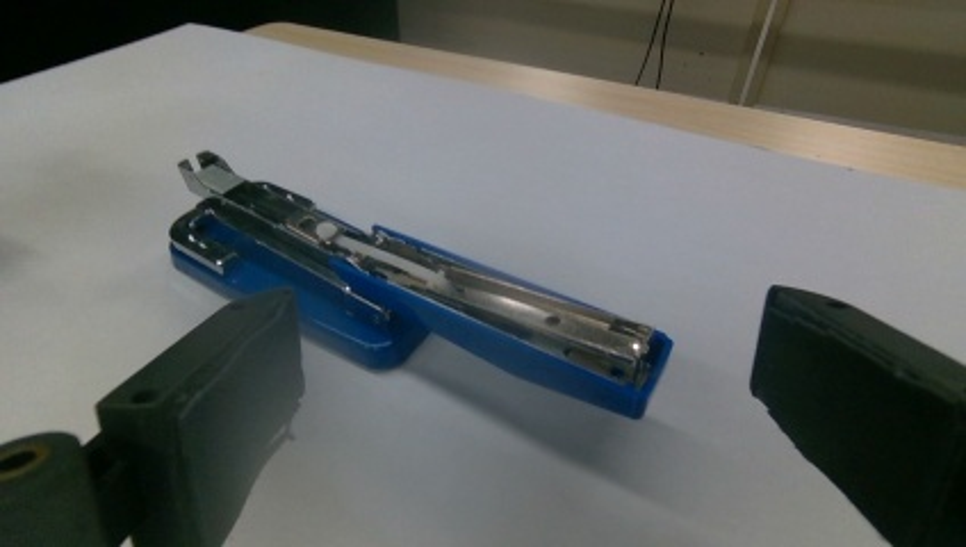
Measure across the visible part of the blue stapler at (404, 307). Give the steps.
Actual size ≈ 4.6 cm
Endpoints: (381, 367), (430, 244)
Size in the image = √((430 - 381)² + (367 - 244)²) = 132 px
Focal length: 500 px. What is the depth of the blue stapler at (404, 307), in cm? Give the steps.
Depth = focal length · actual size / size in the image = 500 · 4.6 / 132 = 17.4 cm
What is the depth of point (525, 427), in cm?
15.8
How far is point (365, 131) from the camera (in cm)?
31.3
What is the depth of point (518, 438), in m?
0.155
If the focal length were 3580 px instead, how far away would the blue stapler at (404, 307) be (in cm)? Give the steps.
Depth = focal length · actual size / size in the image = 3580 · 4.6 / 132 = 124.8 cm
